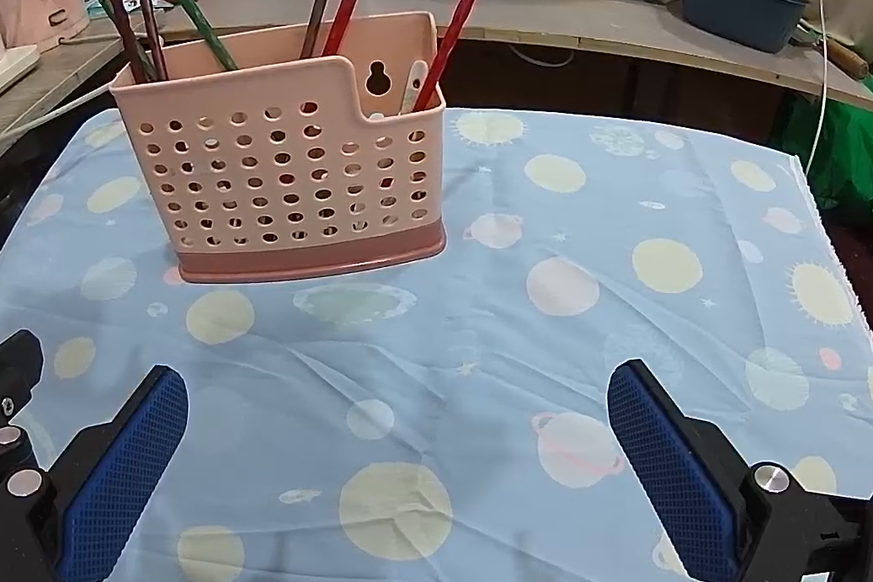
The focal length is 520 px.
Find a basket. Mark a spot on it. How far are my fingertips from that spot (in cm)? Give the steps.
Where the fingertips would meet: at (403, 370), depth ≈ 12.9 cm
Basket: at (285, 167), depth ≈ 28.3 cm
Ahead = object depth - fingertip depth = 28.3 - 12.9 = 15.4 cm
Right of the fingertips ≈ -6.4 cm
Down from the fingertips ≈ -6.9 cm
Total distance = sqrt(ahead^2 + right^2 + down^2) = sqrt(15.4^2 + (-6.4)^2 + (-6.9)^2) = 18.0 cm
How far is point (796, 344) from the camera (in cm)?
26.1
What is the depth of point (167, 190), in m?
0.294
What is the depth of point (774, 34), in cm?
55.0
